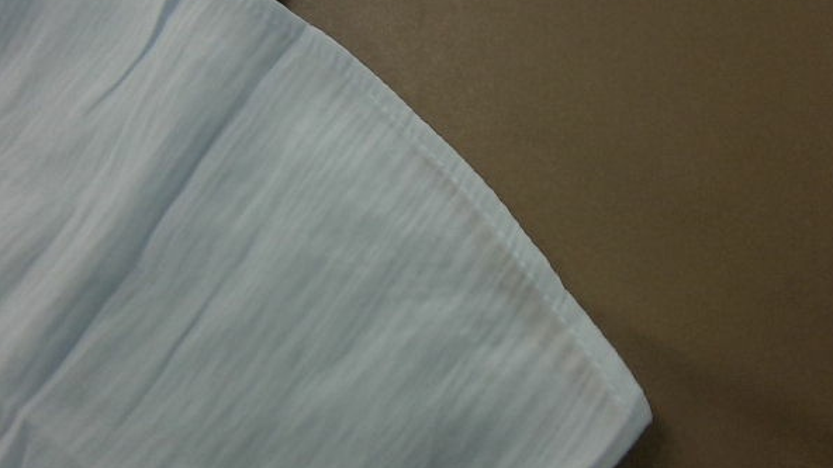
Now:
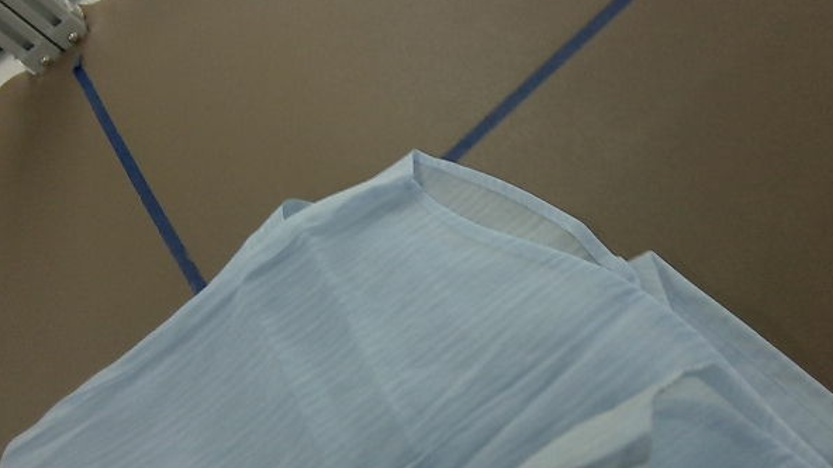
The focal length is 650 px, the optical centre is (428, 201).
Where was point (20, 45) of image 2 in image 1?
out of view
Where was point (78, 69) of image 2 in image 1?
out of view
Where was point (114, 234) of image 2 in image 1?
out of view
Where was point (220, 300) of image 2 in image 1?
out of view
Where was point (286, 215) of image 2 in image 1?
out of view
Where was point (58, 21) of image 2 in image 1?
out of view
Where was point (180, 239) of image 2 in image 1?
out of view
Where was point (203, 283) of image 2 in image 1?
out of view
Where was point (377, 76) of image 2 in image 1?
out of view
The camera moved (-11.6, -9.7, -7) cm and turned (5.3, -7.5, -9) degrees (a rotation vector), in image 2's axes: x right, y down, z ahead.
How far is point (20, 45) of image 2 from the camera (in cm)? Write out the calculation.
In image 1: out of view, so can't triangulate
Depth by eye ≈ 56.5 cm
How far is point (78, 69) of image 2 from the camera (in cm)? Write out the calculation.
In image 1: out of view, so can't triangulate
Depth by eye ≈ 57.7 cm
